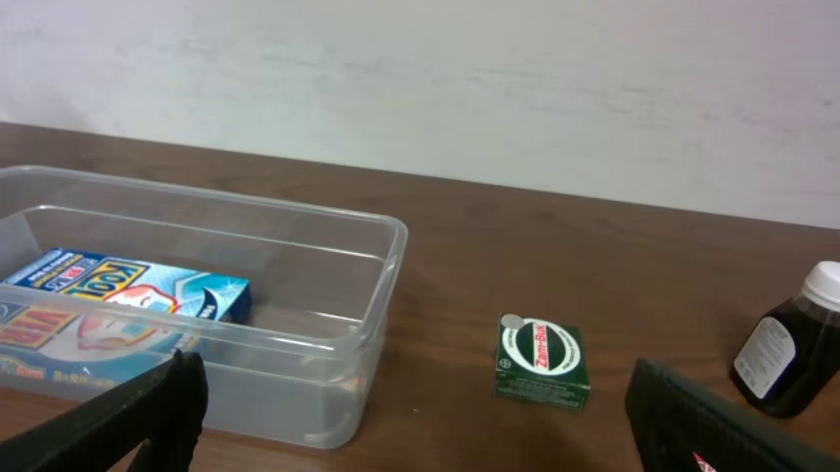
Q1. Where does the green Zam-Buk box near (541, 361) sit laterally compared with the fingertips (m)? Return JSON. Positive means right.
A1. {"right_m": 0.086}

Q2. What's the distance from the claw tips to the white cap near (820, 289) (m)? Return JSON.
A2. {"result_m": 0.308}

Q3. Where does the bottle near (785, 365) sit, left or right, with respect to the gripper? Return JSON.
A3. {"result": "right"}

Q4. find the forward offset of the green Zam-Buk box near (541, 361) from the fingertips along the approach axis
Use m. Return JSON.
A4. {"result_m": 0.161}

